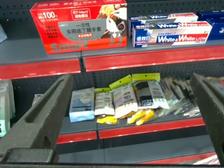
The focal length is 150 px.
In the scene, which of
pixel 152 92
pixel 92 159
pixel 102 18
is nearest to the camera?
pixel 102 18

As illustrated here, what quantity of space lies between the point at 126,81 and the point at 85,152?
1.879 ft

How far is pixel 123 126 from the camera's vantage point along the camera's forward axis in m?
0.71

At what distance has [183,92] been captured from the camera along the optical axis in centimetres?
78.7

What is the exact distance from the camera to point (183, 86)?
2.714 feet

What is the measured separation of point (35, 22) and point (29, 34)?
0.19m

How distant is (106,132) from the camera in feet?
2.34

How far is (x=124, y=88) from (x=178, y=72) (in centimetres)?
35.3

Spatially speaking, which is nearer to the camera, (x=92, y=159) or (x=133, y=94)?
(x=133, y=94)

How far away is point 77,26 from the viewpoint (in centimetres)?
40.1

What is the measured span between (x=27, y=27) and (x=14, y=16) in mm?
87

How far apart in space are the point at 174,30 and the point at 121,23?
0.15 metres

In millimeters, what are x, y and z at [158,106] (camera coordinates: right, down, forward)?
(206, 99, 668)

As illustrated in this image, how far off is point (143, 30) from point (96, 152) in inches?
34.65

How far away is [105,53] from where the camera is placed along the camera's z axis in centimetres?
43.0

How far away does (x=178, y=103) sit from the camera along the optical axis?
0.73 m

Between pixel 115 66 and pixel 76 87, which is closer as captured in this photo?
pixel 115 66

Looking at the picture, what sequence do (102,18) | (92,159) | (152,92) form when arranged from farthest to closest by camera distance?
(92,159) > (152,92) > (102,18)

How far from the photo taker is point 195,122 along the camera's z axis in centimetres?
70.0

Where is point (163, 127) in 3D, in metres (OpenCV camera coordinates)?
(0.241, 0.205, 0.702)

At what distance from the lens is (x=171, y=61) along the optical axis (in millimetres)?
446

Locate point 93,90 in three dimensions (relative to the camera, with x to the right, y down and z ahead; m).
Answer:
(-0.100, 0.036, 0.839)
